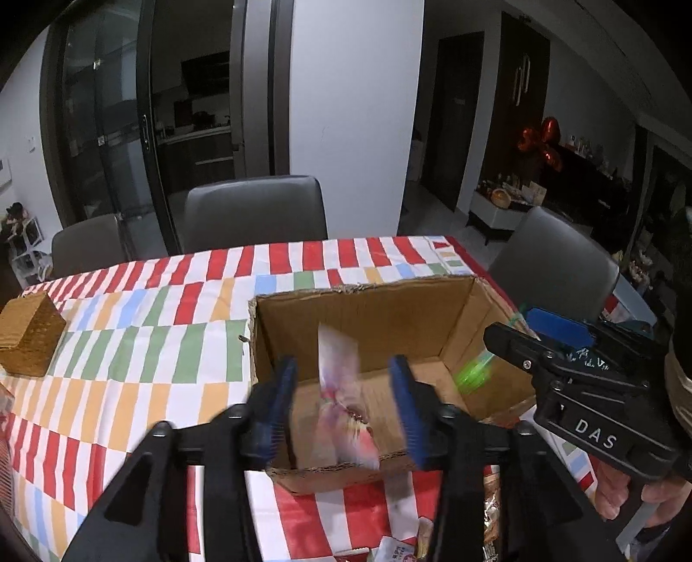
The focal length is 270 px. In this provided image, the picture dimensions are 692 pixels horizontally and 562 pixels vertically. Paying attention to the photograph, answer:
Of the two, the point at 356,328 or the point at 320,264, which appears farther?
the point at 320,264

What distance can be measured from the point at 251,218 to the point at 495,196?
207.7cm

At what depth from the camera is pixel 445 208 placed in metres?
2.714

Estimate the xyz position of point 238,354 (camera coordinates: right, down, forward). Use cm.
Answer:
(-14.6, 8.5, 34.7)

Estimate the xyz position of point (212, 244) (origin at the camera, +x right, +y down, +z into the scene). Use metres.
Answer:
(-0.337, -0.127, 0.619)

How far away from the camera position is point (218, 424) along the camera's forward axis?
0.072m

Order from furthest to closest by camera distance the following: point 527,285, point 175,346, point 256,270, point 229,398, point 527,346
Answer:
point 527,285
point 256,270
point 175,346
point 229,398
point 527,346

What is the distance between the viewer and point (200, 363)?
328mm

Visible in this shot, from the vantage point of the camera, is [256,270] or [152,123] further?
[152,123]

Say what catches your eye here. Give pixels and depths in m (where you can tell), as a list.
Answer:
- small woven box (28, 333)
- open cardboard box (376, 311): 0.258 m

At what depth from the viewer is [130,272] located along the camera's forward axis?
472 millimetres

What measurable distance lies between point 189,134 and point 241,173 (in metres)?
1.903

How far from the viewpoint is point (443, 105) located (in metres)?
2.403

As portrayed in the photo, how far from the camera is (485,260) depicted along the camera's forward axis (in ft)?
6.434

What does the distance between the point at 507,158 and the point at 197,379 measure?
2.766 metres

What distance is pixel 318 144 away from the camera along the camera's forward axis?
1095mm

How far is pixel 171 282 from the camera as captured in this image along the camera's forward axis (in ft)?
1.492

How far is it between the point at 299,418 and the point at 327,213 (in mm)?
1213
